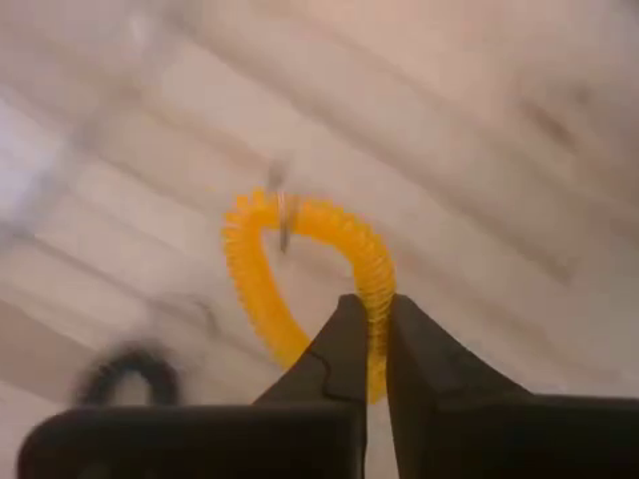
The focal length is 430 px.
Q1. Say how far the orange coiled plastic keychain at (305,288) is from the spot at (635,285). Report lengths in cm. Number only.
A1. 13.8

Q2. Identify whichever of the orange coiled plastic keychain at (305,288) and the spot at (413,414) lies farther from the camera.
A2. orange coiled plastic keychain at (305,288)

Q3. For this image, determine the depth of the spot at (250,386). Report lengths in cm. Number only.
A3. 16.0

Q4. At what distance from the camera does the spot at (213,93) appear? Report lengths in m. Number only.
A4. 0.163

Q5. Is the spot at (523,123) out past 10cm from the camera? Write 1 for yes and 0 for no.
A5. 1

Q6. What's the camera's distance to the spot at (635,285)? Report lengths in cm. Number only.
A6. 17.5

